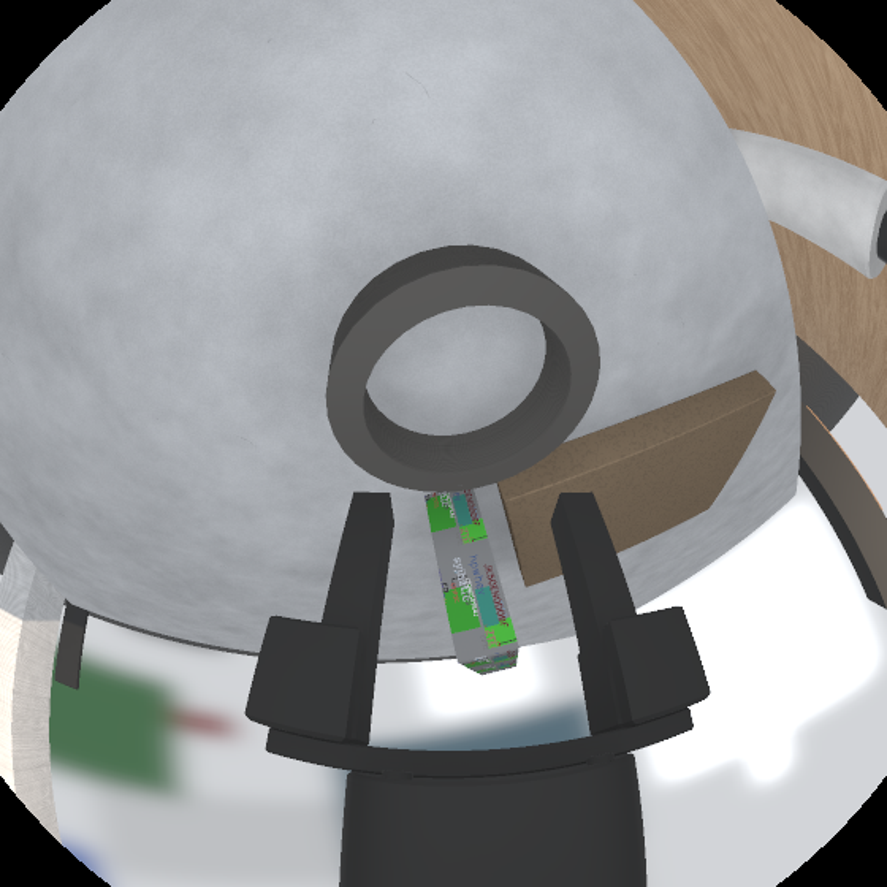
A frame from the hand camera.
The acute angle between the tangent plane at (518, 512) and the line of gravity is 89°.
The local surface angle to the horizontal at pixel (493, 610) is 90°.
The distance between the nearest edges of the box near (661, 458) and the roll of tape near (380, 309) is 0.019 m.
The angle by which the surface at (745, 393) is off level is 89°.
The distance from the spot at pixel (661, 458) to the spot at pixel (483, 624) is 0.137 m.
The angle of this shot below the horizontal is 43°.
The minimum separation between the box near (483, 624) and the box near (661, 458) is 0.013 m.
